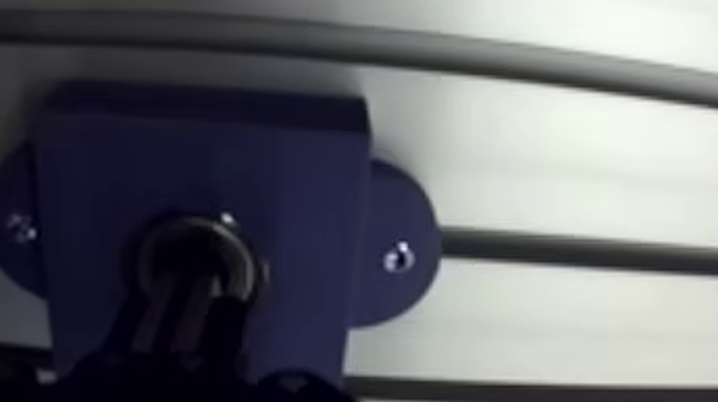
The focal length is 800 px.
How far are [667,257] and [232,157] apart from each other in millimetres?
129

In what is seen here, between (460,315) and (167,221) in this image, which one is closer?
(167,221)

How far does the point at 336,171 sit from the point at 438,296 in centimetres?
6.1

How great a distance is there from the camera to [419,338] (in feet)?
0.729

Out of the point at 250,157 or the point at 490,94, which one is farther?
the point at 490,94

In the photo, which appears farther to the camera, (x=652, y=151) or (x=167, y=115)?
(x=652, y=151)

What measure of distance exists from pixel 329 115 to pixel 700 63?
96 mm

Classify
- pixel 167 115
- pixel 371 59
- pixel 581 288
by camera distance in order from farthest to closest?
pixel 581 288 → pixel 371 59 → pixel 167 115

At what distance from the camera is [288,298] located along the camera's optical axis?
185mm

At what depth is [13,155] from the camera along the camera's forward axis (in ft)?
0.594

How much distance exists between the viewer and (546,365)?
0.228m

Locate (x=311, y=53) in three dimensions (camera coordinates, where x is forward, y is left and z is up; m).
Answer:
(0.191, 0.011, 0.036)

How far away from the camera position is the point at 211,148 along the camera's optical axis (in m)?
0.170

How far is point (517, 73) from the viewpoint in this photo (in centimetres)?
19.5

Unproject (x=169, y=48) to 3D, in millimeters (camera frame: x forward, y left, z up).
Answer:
(185, 45, 37)

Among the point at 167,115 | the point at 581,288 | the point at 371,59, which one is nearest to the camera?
the point at 167,115

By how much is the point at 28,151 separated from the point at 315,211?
72 millimetres

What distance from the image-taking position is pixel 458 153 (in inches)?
7.82

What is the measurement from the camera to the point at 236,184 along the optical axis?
6.83 inches

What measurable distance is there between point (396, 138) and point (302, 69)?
29 mm

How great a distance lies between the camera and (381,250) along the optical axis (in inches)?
7.56

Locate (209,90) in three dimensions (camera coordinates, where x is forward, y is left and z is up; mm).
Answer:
(185, 35, 26)

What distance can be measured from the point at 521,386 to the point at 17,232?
0.154 meters
